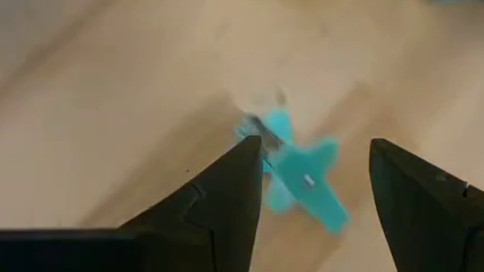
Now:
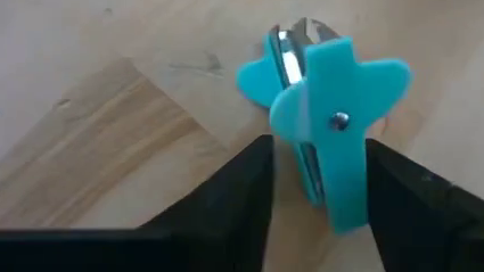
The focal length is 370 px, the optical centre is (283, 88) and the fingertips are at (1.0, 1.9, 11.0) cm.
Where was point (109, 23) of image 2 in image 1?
[215, 65]
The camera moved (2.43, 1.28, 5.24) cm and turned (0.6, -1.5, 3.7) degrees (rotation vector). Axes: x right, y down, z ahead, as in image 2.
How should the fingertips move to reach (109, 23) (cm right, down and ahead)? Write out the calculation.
In image 1: (215, 65)
Lens distortion: small
Without the rotation = (215, 65) rotated by (-0.6, 1.5, -3.7) degrees = (224, 73)
Parallax in x = 224 − 109 = 115 px
Pixels from centre = 224 − 283 = -59 px
Depth = (focal length × move right − pixels from centre × move ahead) / parallax = (370 × 2.43 − (-59) × 5.24) / 115 = (899.1 − (-309.16)) / 115 = 1208.26 / 115 = 10.5 cm
Right of the camera = (x − centre x) × depth / focal length = (109 − 283) × 10.5 / 370 = -4.9 cm
Down from the camera = (y − centre y) × depth / focal length = (23 − 88) × 10.5 / 370 = -1.8 cm
From the fingertips = (right, down, depth) − fingertips = (-4.9, -1.8, 10.5) − (1.0, 1.9, 11.0) = (-5.9, -3.7, -0.5) cm
Would the fingertips close on that exact spot? no
